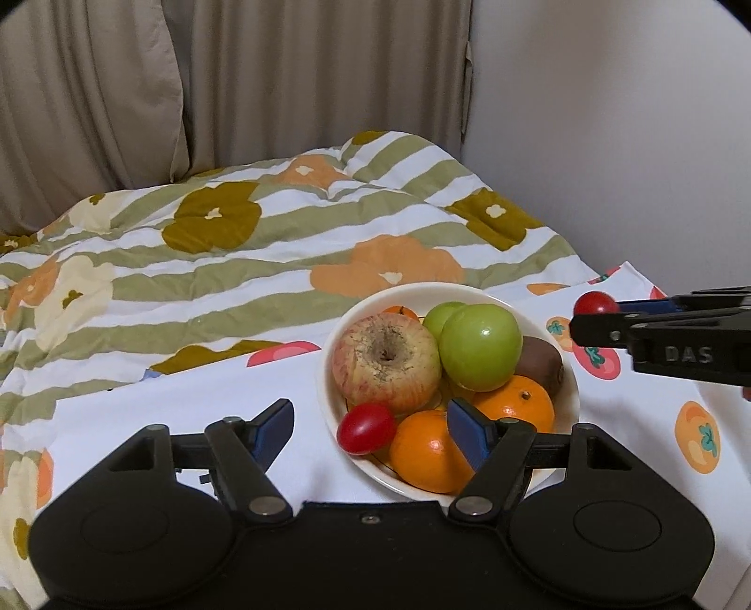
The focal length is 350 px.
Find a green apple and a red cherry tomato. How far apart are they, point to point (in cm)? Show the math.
Green apple: at (481, 341), depth ≈ 20.2 cm
Red cherry tomato: at (366, 429), depth ≈ 19.4 cm
Offset in the image plane ≈ 8.4 cm
Depth offset = 20.2 - 19.4 = 0.8 cm
Total distance = √(offset in the image plane² + depth offset²) = √(8.4² + 0.8²) = 8.4 cm
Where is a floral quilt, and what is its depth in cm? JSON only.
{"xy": [144, 285], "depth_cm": 60.8}
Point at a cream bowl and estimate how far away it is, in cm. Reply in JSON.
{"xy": [421, 297], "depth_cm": 31.5}
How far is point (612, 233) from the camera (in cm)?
78.1
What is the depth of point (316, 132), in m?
1.120
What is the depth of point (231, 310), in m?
0.589
